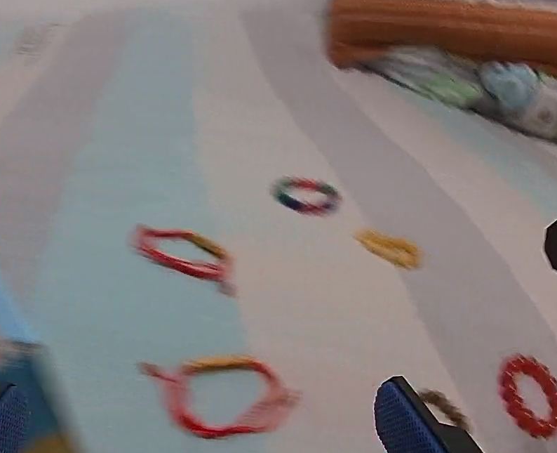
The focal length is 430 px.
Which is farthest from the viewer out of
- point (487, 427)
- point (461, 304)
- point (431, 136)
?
point (431, 136)

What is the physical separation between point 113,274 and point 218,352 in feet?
0.342

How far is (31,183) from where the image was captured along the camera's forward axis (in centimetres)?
39.3

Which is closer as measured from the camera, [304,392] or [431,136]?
[304,392]

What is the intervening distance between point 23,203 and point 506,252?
0.506 metres

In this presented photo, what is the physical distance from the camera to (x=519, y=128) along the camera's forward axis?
851mm

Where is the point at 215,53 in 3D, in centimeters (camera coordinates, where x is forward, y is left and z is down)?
(87.5, 12.3, -37.5)

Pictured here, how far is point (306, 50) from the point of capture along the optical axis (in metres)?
0.993

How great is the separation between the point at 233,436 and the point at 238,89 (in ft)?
2.004

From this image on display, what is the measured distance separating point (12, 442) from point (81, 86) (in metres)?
0.707

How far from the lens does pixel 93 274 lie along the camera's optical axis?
30.3 centimetres

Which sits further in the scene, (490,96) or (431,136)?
(490,96)

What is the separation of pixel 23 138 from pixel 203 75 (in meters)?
0.371

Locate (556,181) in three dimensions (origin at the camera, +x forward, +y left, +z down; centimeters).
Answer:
(64.8, -49.8, -9.0)

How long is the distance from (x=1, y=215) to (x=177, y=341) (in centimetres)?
22.2

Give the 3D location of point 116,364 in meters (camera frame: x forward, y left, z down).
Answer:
(0.247, 0.100, 0.086)

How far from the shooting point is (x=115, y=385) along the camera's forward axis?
235 millimetres

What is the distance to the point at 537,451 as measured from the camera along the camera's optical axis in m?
0.244

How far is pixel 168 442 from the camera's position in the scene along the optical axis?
0.215 metres

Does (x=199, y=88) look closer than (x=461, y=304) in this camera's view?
No

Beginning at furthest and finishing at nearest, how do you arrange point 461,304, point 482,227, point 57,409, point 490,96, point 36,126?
point 490,96 > point 36,126 > point 482,227 > point 461,304 > point 57,409

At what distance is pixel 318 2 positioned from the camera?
120.0 cm

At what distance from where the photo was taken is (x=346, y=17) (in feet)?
2.868
